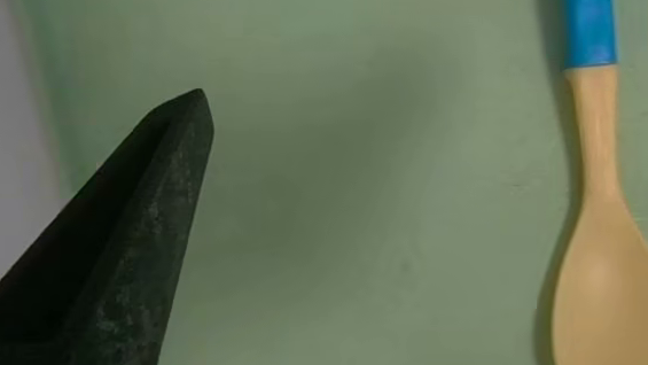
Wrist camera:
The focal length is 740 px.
depth from camera for the spoon located at (599, 157)
Report lengths in mm.
about 216 mm
Could you estimate how far pixel (237, 255) is from the camera? Report lengths in mm.
about 230 mm
How far back from the lens is pixel (403, 108)? Report lengths in mm.
about 225 mm
From the camera, how far is pixel (461, 310)? Report lengths in mm.
about 225 mm
How far apart, point to point, are pixel (403, 108) and the spoon located at (599, 157)? Report lengths in mm.
about 62 mm
For this image, determine the depth of pixel (273, 10). Report lengths in mm.
about 227 mm
If I'm looking through this camera, how far away is pixel (318, 78)? Report lengths in mm.
about 226 mm
